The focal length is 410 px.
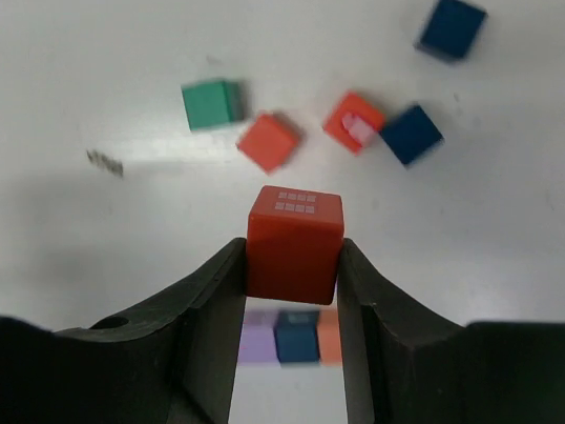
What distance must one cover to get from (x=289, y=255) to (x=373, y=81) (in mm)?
183

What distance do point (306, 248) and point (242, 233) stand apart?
0.187 meters

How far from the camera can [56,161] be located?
32.7cm

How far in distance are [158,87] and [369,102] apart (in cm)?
15.2

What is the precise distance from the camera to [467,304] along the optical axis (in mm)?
295

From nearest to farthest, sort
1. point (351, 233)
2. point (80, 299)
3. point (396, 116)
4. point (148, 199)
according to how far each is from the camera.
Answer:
point (396, 116) < point (351, 233) < point (148, 199) < point (80, 299)

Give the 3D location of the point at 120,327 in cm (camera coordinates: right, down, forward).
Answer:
(-2.7, 1.9, 7.1)

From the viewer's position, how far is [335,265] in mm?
132

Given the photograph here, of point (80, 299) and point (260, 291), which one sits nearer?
point (260, 291)

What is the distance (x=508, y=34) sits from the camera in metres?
0.250

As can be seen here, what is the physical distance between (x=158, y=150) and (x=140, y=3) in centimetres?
10.3

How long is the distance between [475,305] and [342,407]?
0.133 metres

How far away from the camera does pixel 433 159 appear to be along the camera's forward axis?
0.276m

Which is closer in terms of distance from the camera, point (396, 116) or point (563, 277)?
point (396, 116)

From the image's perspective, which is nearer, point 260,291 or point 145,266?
point 260,291

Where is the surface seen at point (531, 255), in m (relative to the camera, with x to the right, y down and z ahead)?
(0.175, 0.030, 0.279)

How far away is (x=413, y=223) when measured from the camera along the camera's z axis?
0.948ft

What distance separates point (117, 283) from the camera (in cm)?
34.2

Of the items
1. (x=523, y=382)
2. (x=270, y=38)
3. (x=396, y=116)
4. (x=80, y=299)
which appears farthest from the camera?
(x=80, y=299)

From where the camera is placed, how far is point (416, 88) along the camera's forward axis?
10.56 inches

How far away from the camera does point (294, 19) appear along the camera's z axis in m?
0.272

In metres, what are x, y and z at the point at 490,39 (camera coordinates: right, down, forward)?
(0.135, -0.111, 0.253)

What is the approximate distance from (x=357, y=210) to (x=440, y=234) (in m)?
0.061
